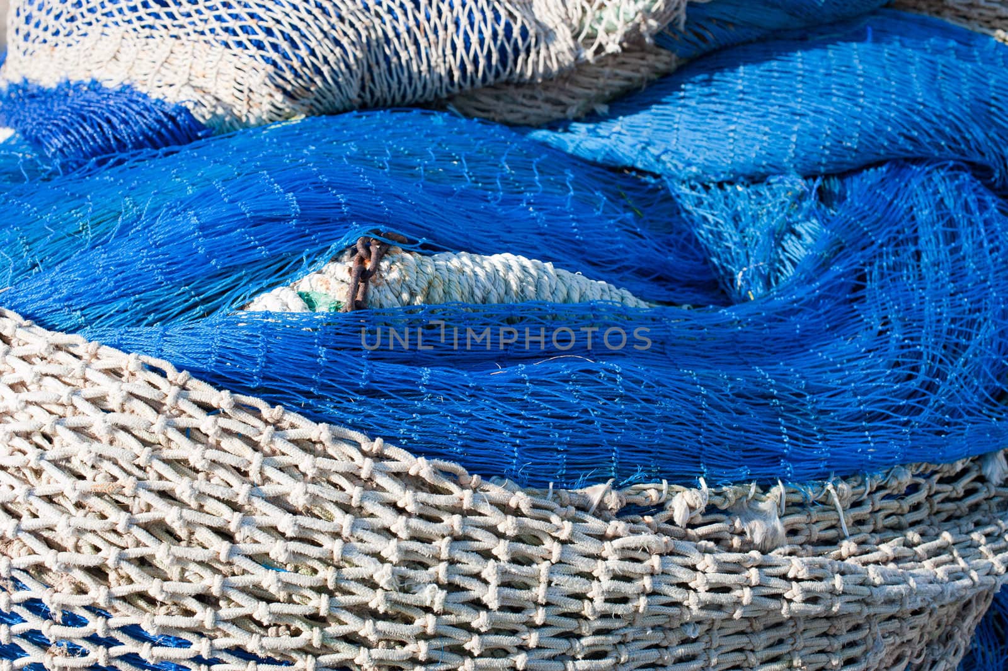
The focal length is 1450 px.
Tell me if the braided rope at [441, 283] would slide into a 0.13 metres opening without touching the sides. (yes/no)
yes
